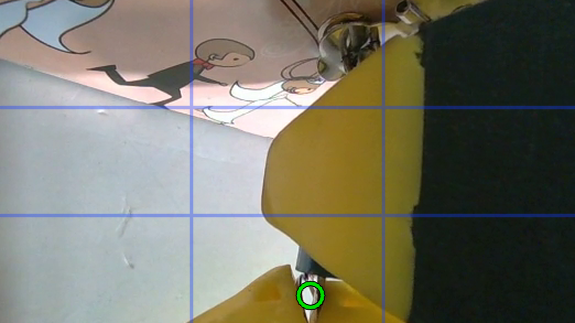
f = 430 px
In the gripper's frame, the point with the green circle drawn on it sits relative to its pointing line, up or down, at 1 centimetre up.
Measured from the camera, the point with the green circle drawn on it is 8 centimetres away.
